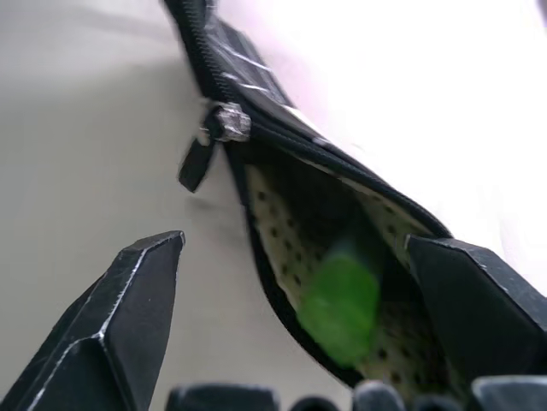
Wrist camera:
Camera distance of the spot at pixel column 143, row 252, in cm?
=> 7.6 cm
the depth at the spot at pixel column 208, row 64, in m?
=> 0.120 m
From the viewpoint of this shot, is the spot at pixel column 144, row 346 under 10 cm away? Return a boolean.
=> true
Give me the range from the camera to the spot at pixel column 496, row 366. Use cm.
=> 6.4 cm
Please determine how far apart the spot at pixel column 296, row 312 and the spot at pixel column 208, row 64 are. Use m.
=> 0.098 m
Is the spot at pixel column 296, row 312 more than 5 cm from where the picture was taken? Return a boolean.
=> true
